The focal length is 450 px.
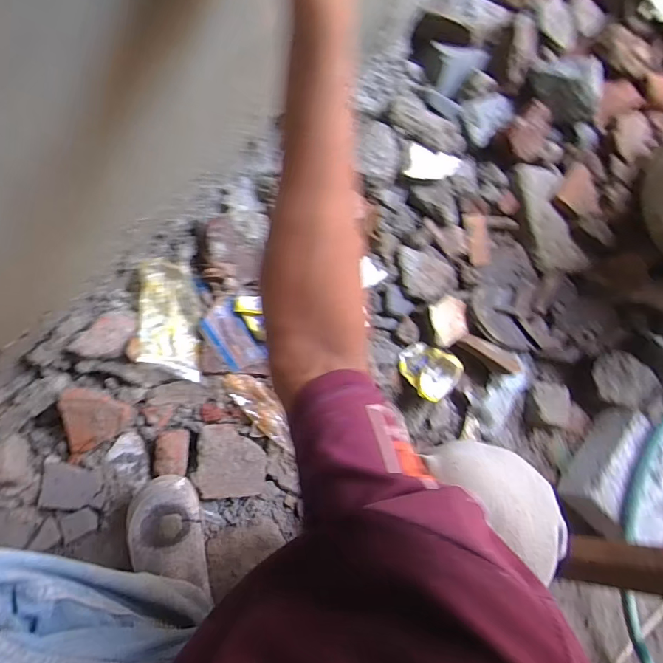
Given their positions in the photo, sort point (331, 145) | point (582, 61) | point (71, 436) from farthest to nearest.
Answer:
point (582, 61)
point (71, 436)
point (331, 145)

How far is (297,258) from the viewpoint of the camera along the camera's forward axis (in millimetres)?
302

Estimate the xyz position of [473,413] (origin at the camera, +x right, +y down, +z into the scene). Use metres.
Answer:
(0.242, 0.142, 0.776)

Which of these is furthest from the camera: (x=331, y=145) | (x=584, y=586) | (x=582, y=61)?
(x=582, y=61)

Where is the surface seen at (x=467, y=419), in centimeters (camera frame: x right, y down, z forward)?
(23.2, 15.4, 77.8)

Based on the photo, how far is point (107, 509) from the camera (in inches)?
23.77

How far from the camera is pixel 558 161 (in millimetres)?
922

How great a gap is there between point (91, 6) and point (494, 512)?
399mm

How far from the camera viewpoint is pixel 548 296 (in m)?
0.821

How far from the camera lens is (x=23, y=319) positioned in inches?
19.14

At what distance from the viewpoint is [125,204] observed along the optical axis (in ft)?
1.607

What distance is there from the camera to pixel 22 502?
0.575m

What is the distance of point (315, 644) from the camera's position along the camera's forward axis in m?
0.217

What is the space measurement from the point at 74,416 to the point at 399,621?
1.801ft

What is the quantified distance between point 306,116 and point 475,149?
723 mm

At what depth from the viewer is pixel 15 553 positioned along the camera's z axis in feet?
1.163

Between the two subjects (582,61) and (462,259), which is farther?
(582,61)

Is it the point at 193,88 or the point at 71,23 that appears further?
the point at 193,88

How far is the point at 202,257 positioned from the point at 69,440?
0.324 metres

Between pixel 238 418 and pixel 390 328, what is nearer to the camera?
pixel 238 418

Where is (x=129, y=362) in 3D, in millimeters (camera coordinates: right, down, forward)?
(-286, 45, 624)

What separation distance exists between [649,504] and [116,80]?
98.7cm

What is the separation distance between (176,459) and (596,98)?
0.994 meters
